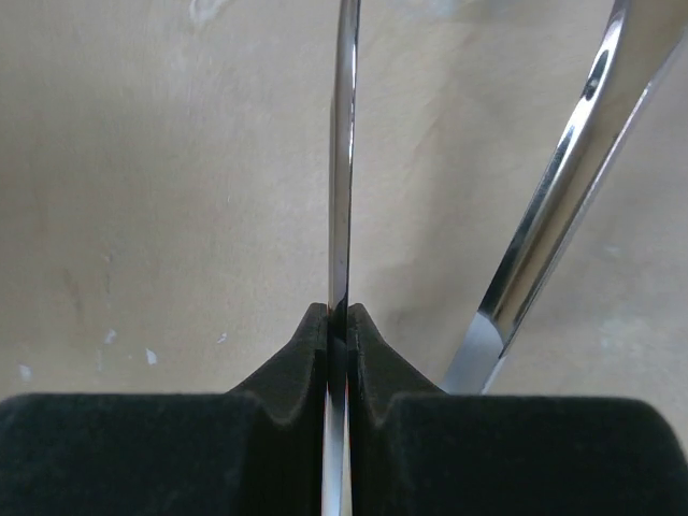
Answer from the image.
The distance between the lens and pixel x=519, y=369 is 176 mm.
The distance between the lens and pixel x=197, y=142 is 185 mm.
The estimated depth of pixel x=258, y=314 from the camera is 193 mm.
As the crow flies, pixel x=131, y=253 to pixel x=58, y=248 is 37 mm.
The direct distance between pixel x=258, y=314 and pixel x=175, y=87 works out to 96 mm.
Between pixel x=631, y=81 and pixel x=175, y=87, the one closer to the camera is pixel x=631, y=81.
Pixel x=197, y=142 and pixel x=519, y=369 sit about 154 mm from each other.
